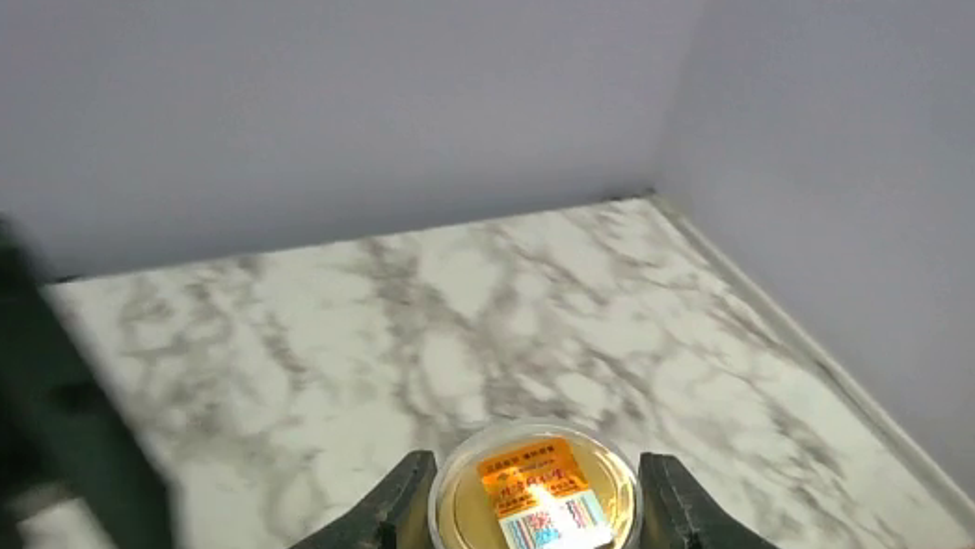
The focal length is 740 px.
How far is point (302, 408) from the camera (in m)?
0.58
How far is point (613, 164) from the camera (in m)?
0.92
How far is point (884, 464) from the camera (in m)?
0.68
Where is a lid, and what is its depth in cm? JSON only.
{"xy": [533, 503], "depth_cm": 13.2}
